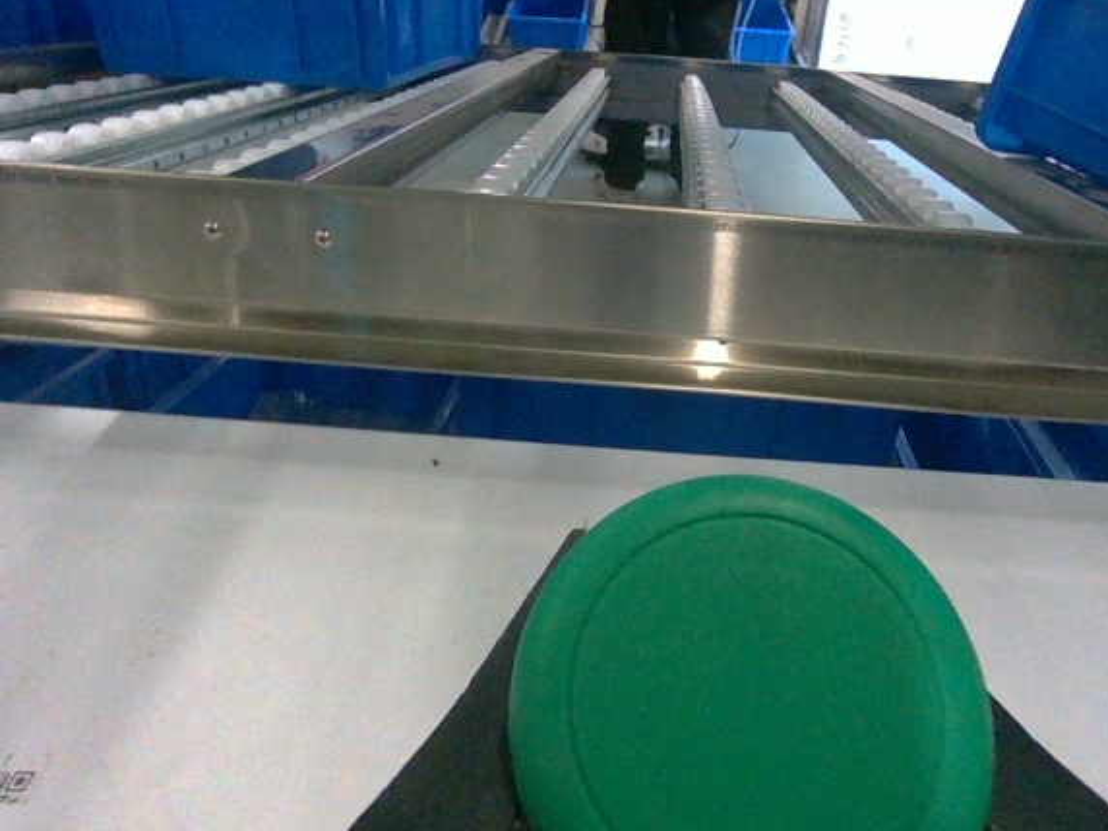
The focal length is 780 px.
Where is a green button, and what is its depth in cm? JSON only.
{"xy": [752, 638], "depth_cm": 6.5}
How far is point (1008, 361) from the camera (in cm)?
39.4
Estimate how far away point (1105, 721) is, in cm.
35.8
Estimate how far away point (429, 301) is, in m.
0.39
